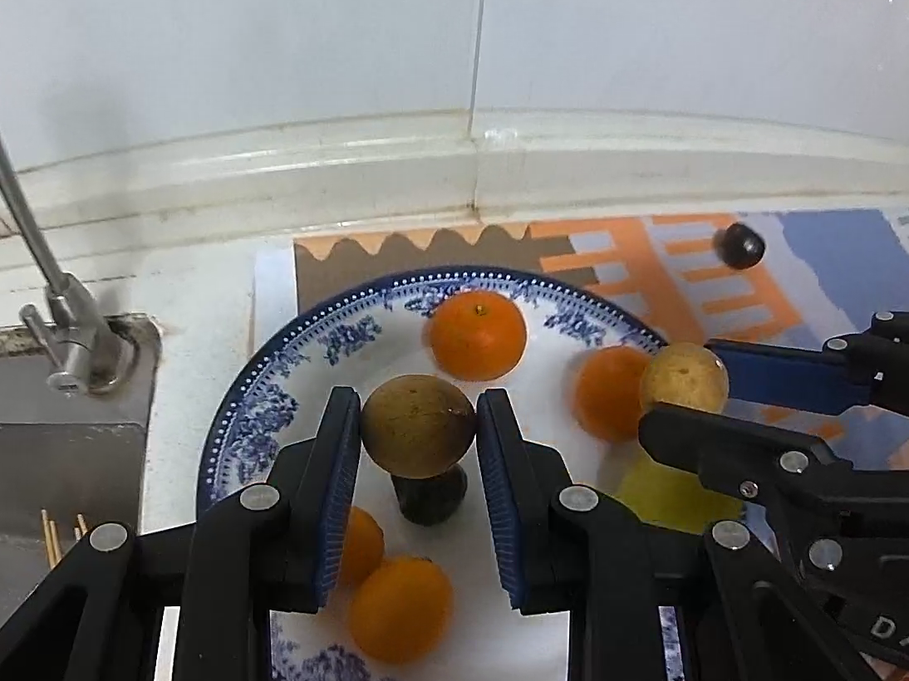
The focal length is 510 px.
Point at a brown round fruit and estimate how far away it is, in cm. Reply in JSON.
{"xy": [416, 423], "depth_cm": 10.3}
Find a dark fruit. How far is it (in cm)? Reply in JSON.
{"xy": [430, 502], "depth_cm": 16.2}
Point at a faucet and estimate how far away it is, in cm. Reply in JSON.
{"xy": [89, 355], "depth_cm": 20.1}
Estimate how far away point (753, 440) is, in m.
0.10
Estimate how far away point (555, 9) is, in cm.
24.2
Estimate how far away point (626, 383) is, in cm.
18.3
